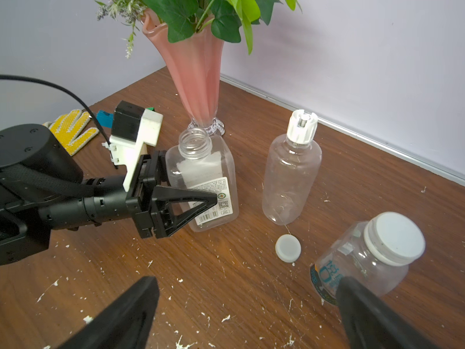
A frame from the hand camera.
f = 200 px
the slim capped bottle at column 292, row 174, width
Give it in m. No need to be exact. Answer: 0.07
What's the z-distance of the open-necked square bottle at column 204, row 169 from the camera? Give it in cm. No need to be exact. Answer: 25
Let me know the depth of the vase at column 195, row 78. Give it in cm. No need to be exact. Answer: 35
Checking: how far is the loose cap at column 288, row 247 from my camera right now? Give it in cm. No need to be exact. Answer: 33
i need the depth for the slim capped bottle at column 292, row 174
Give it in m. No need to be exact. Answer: 0.26
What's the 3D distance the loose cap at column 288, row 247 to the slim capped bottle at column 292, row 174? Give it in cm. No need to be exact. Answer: 13
